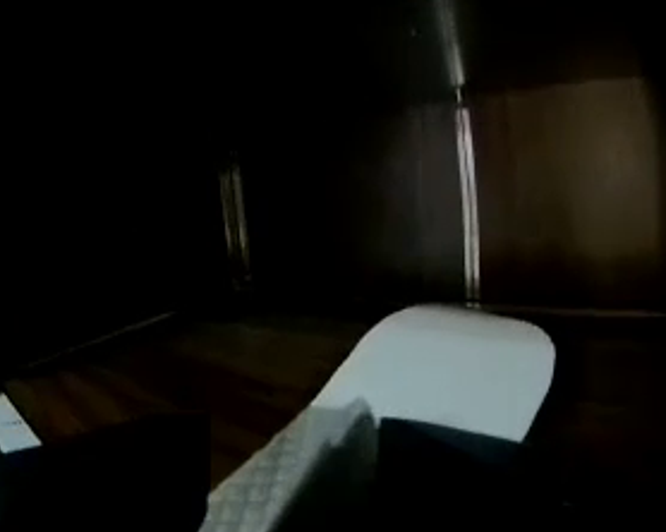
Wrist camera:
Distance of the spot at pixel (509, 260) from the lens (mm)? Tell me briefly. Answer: It's 383 millimetres away.
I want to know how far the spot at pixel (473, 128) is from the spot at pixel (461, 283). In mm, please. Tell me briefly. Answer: Just about 175 millimetres.
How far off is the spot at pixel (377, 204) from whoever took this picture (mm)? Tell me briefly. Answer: Close to 452 millimetres.
